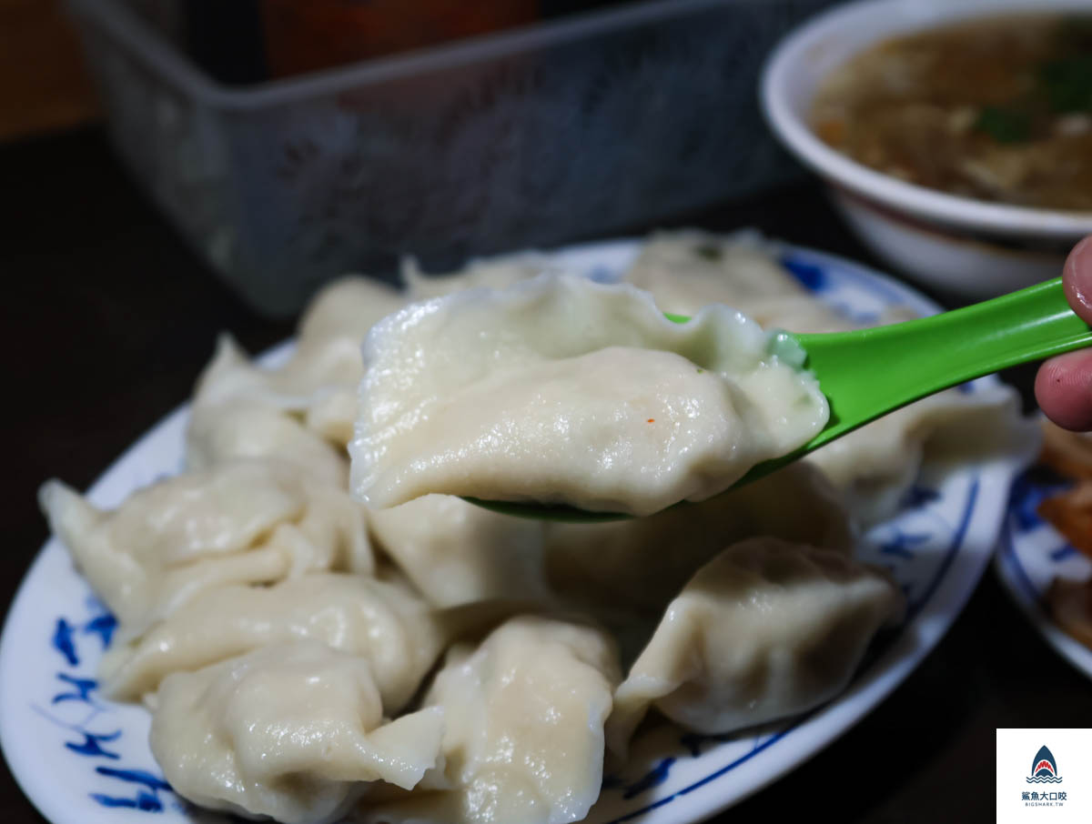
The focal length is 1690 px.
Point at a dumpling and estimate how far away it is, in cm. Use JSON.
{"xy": [572, 399], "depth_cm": 26.1}
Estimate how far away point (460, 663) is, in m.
0.284
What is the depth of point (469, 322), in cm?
26.8
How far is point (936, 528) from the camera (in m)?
0.305
